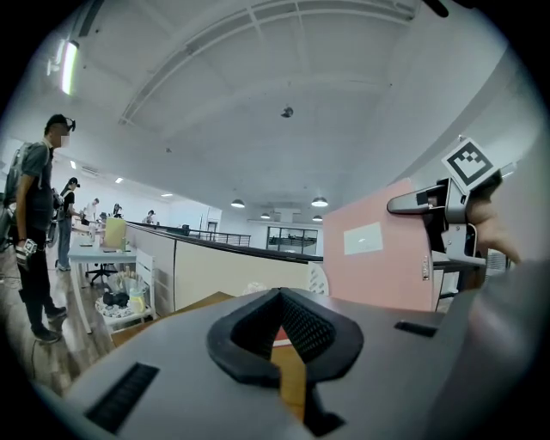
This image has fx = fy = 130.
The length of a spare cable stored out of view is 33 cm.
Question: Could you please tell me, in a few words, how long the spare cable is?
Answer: It is 33 cm long.

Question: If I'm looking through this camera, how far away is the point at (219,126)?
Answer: 2.54 meters.

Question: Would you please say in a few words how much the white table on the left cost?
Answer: Sorry, the photo can't show that.

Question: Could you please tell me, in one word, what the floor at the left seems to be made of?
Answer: Wood

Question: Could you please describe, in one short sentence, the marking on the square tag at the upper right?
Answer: It has a black-and-white blocky pattern inside a black square border.

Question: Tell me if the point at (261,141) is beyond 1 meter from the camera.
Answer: Yes.

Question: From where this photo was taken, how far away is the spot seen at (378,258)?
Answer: 0.21 meters.

